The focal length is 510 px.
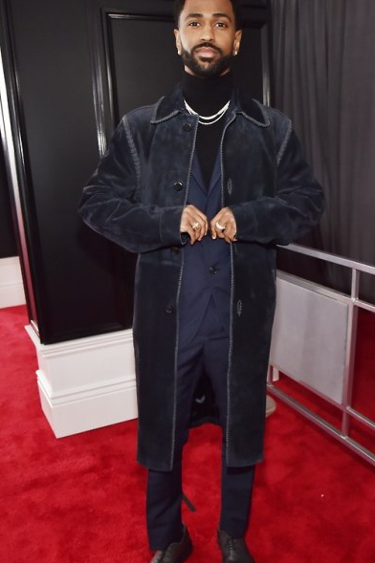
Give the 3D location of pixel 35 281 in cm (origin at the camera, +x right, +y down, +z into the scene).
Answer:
(-70, 0, 237)

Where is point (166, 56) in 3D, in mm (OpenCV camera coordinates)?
(-94, -1036, 2355)

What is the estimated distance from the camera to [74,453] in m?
2.39

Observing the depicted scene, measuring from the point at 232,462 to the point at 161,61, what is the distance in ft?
5.85

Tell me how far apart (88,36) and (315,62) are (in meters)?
2.61

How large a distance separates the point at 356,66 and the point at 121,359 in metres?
2.86

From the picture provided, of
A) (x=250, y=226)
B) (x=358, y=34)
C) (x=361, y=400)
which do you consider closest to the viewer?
(x=250, y=226)

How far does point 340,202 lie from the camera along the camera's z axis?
4241 millimetres

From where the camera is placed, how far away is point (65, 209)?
2368mm

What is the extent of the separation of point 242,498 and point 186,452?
30.1 inches

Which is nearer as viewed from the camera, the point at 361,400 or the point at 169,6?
the point at 169,6

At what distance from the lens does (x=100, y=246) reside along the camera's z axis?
2.46 m

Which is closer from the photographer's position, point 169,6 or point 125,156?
point 125,156

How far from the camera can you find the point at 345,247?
4.29 m

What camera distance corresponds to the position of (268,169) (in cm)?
143

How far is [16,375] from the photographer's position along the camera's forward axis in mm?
3292

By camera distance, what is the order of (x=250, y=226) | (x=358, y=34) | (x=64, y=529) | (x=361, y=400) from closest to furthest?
1. (x=250, y=226)
2. (x=64, y=529)
3. (x=361, y=400)
4. (x=358, y=34)

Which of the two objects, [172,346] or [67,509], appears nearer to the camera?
[172,346]

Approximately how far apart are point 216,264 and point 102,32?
141 centimetres

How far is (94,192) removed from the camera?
145cm

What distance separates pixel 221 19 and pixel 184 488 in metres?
1.71

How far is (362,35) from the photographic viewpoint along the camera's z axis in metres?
3.73

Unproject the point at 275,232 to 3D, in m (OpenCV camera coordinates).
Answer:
(0.24, -0.13, 1.37)
